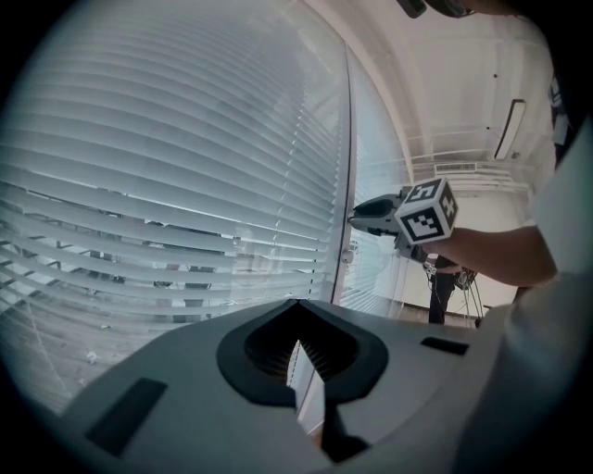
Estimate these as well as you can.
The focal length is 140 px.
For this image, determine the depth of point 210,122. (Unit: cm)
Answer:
13.3
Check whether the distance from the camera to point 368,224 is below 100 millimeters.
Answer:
no
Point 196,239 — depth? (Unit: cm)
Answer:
13.9
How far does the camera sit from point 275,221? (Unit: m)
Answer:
0.210
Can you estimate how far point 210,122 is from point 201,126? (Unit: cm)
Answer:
1.4
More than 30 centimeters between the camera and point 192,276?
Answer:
no
